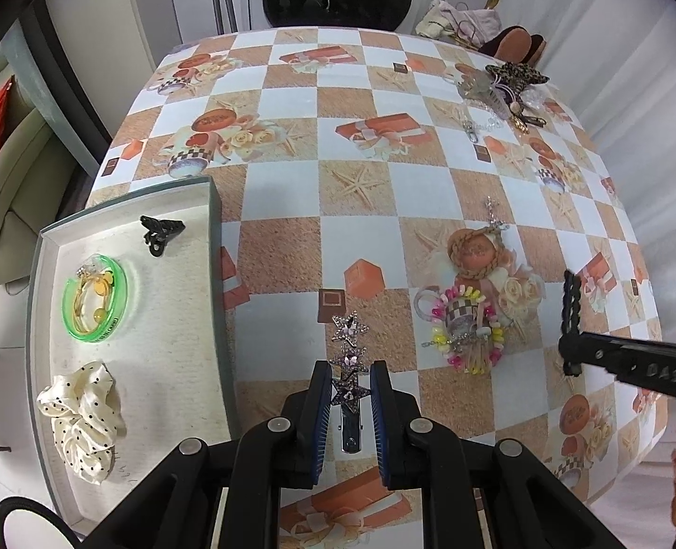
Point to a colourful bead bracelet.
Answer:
(466, 326)

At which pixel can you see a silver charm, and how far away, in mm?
(491, 213), 262 mm

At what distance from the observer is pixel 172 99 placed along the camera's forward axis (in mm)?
289

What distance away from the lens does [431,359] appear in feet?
0.688

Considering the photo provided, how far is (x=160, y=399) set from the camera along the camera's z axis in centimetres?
17.6

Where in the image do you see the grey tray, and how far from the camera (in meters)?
[217,275], 0.200 meters

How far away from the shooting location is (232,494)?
0.048 m

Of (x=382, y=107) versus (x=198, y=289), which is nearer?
(x=198, y=289)

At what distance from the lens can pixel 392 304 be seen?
0.222m

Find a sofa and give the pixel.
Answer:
(5,171)

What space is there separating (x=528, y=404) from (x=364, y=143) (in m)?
0.299

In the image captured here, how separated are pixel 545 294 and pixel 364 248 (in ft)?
0.632

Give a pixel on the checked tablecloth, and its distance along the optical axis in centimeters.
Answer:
[301, 185], 25.3 centimeters

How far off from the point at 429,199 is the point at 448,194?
0.024 meters

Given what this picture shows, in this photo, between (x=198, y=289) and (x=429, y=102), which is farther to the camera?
(x=429, y=102)

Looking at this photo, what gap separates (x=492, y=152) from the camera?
11.70 inches

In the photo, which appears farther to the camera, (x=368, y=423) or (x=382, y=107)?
(x=382, y=107)

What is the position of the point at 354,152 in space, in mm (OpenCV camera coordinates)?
(16, -122, 272)

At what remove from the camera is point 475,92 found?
0.327 meters

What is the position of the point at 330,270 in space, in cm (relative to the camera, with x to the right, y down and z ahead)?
(-0.6, -0.4, 22.8)

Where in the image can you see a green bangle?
(97, 298)

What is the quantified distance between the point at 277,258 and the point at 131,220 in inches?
6.12

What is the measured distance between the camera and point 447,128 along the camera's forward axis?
0.989 ft
